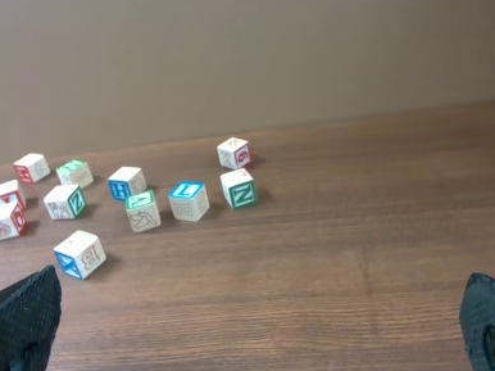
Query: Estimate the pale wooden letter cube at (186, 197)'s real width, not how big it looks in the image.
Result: 1.5 inches
